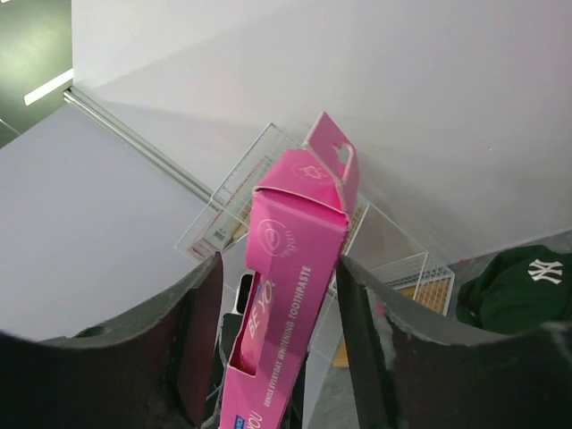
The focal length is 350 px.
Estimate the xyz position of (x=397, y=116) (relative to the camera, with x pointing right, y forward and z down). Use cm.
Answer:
(18.1, 55.7, -15.8)

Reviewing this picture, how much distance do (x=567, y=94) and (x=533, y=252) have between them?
0.22 meters

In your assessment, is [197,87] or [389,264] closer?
[197,87]

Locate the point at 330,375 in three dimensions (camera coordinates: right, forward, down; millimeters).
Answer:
(112, 849, 392)

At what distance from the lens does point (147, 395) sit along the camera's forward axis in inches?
2.59

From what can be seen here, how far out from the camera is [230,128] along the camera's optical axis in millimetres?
753

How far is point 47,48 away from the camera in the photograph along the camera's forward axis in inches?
87.30

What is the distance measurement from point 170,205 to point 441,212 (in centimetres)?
64.9

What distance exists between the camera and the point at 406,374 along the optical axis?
2.75 inches

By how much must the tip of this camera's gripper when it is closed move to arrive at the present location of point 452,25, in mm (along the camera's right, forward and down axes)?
(213, 284, -258)

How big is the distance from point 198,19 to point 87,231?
525 millimetres

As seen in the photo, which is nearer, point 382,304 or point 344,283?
point 382,304

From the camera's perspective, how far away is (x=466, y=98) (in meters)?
0.49

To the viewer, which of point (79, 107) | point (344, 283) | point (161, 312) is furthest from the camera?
point (79, 107)

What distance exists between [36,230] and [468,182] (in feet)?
2.86

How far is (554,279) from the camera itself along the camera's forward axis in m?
0.46

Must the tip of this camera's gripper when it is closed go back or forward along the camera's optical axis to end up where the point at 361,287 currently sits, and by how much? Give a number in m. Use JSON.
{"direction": "back", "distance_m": 0.042}

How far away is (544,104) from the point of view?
0.45 m

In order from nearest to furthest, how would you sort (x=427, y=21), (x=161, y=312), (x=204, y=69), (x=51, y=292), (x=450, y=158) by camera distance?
(x=161, y=312) → (x=427, y=21) → (x=450, y=158) → (x=204, y=69) → (x=51, y=292)

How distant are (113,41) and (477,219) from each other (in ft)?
2.63

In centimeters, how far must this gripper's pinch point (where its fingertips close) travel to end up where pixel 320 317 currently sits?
86.2

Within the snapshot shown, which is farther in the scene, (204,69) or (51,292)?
(51,292)

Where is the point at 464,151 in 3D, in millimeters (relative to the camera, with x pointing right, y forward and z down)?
(285, 550, -101)

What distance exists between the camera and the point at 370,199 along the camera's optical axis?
72.4cm

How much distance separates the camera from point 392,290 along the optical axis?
0.10 meters

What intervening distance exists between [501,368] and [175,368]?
0.07 metres

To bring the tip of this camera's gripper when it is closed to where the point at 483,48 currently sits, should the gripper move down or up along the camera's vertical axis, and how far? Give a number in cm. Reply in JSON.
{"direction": "up", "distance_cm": 23.1}
